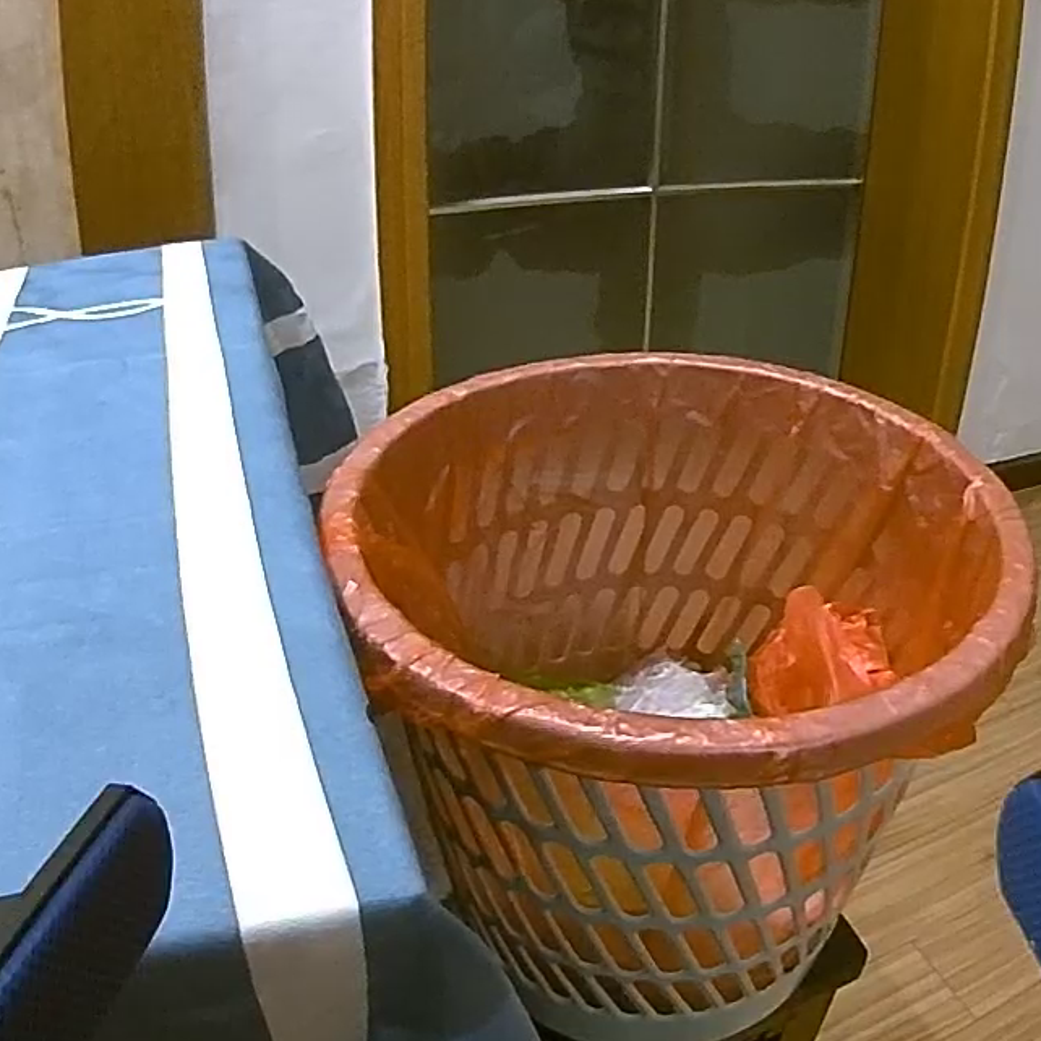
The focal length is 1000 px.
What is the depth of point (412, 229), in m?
1.19
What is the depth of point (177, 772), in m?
0.24
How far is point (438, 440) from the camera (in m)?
0.46
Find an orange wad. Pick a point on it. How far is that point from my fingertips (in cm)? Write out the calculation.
Where the fingertips would meet: pixel (598, 779), depth ≈ 12.9 cm
Orange wad: pixel (813, 659), depth ≈ 42.8 cm
Forward = object depth - fingertip depth = 42.8 - 12.9 = 29.9 cm
Right of the fingertips ≈ 9.6 cm
Down from the fingertips ≈ 3.2 cm
Total distance = sqrt(forward^2 + right^2 + down^2) = sqrt(29.9^2 + 9.6^2 + 3.2^2) = 31.6 cm
